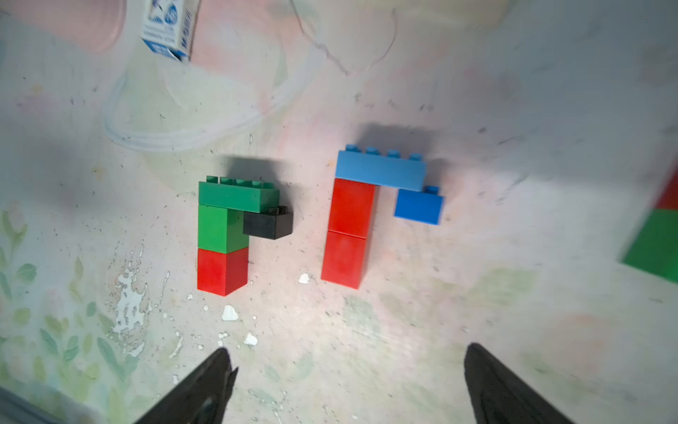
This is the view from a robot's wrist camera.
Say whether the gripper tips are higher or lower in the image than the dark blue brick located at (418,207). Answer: Lower.
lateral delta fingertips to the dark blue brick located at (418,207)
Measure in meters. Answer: 0.053 meters right.
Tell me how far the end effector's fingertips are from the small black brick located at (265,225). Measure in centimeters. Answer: 13.9 centimeters.
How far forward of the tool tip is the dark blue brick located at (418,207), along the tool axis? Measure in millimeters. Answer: 94 millimeters.
